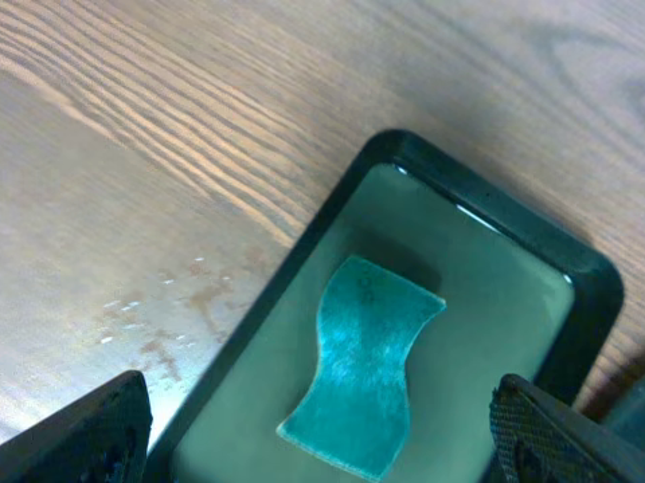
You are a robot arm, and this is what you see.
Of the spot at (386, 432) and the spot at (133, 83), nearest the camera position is the spot at (386, 432).
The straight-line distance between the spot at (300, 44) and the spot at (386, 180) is 12 cm.
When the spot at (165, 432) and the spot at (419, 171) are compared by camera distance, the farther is the spot at (419, 171).
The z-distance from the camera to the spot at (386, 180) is 31 cm.
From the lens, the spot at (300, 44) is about 33 cm away.
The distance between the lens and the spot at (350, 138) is 32 cm.
